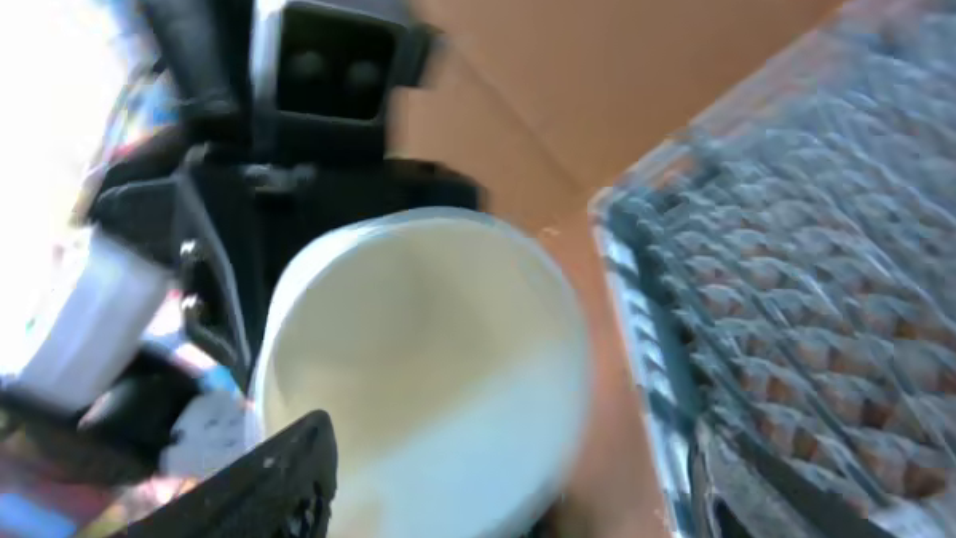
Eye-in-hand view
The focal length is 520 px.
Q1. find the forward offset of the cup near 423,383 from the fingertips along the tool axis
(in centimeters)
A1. 2.8cm

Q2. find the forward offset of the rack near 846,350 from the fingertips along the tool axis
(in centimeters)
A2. 29.0cm

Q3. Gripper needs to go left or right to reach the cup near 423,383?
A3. left

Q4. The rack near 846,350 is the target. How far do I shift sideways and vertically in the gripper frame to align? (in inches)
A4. right by 11.0in; down by 6.6in

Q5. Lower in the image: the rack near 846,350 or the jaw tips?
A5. the jaw tips

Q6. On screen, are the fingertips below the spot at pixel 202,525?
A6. no

